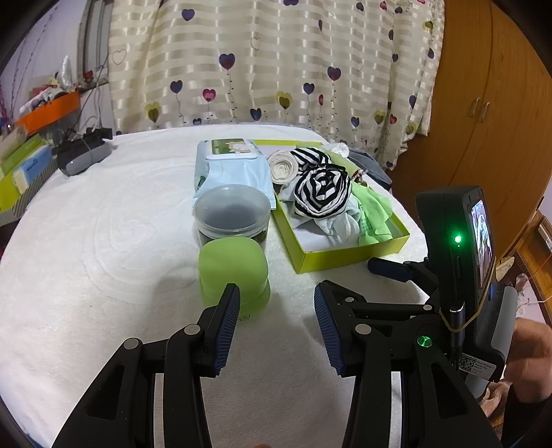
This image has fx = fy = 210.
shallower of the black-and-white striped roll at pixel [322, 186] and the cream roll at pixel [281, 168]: black-and-white striped roll
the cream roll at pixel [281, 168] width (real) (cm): 3.6
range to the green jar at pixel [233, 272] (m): 0.136
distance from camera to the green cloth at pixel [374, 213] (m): 0.247
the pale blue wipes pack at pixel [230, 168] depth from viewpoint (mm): 228
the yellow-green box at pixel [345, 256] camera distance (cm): 21.4
